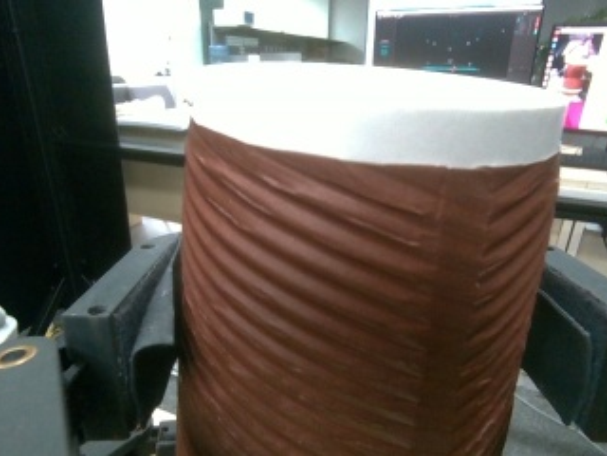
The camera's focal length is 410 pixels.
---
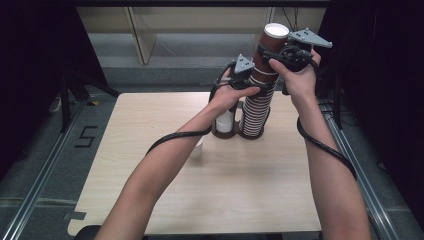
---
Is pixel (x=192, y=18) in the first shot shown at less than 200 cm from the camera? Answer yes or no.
No
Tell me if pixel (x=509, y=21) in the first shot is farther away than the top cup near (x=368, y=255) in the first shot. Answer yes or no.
Yes
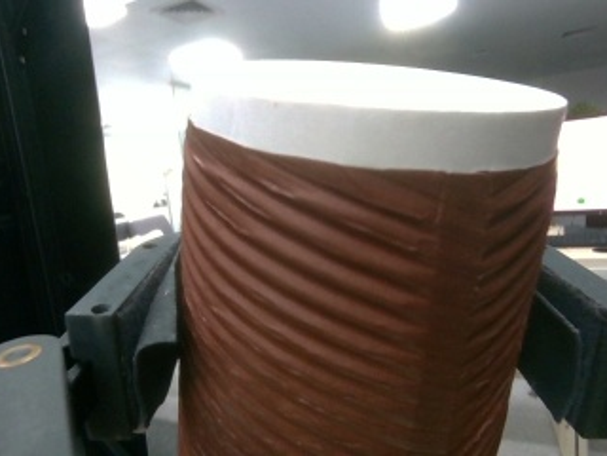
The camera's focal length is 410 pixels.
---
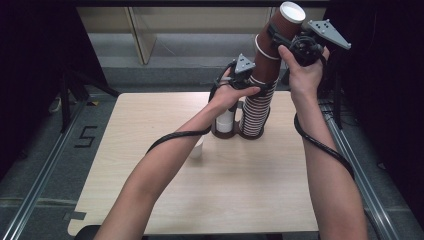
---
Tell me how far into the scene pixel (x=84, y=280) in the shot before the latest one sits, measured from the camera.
About 134 cm
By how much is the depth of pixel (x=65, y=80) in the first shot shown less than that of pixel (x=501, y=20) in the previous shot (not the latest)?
285 cm
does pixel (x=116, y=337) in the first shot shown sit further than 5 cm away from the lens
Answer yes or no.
Yes
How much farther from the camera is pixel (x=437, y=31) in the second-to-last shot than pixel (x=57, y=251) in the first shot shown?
282 cm
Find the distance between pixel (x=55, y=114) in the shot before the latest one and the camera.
About 126 cm
